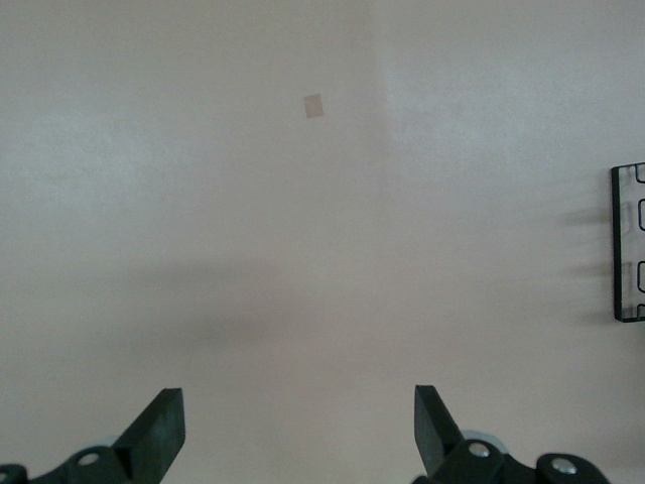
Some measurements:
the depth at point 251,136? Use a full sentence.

The z-distance from the camera to point 251,136 is 548mm.

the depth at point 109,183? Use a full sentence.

The z-distance from the camera to point 109,183 is 562mm.

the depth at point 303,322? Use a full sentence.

The z-distance from the camera to point 303,322 is 584mm.

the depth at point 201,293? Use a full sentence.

The z-distance from the camera to point 201,293 is 582mm.

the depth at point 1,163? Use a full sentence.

The z-distance from the camera to point 1,163 is 561mm.

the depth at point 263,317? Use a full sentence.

The z-distance from the camera to point 263,317 is 585mm.

